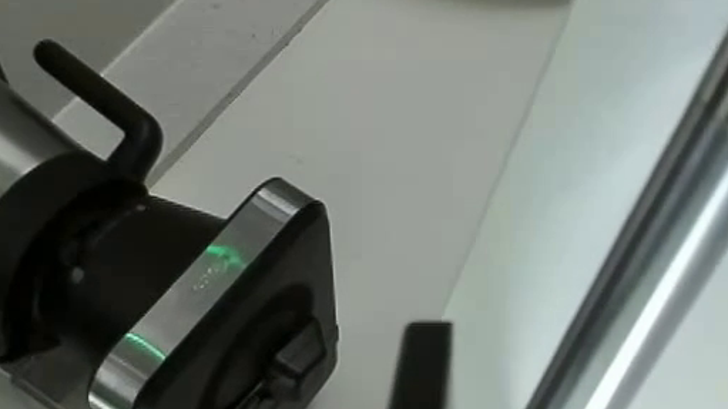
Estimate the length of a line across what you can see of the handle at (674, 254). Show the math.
True size ≈ 1.4 cm
Opposite edges: (626, 224), (707, 274)
Size in pixels = √((707 - 626)² + (274 - 224)²) = 95 px
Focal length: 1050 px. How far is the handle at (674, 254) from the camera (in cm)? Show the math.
Depth = focal length × true size / size in pixels = 1050 × 1.4 / 95 = 15.5 cm
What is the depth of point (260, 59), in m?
0.970
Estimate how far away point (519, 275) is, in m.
0.208
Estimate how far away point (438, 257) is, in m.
0.919
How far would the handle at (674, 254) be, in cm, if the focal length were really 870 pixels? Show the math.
Depth = focal length × true size / size in pixels = 870 × 1.4 / 95 = 12.8 cm
